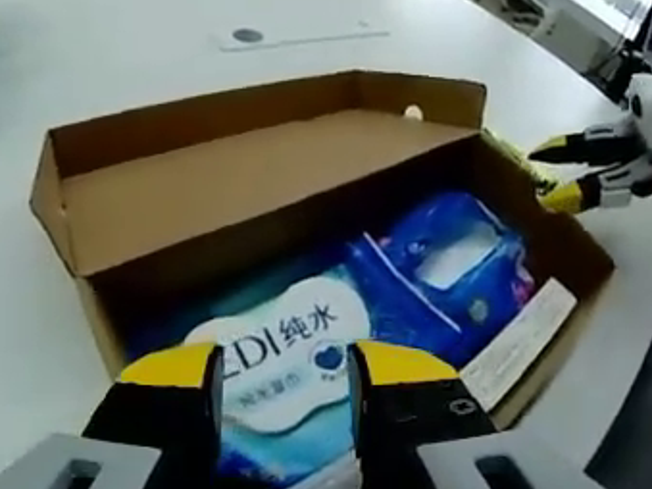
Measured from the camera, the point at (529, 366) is 21.7 cm away.
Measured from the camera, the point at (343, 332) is 23.3 cm away.
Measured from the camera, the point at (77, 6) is 45.8 cm away.
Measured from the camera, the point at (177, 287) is 20.2 cm away.
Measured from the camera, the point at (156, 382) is 8.9 cm away.
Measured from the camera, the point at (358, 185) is 23.6 cm away.
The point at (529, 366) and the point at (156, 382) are 21.1 cm apart.
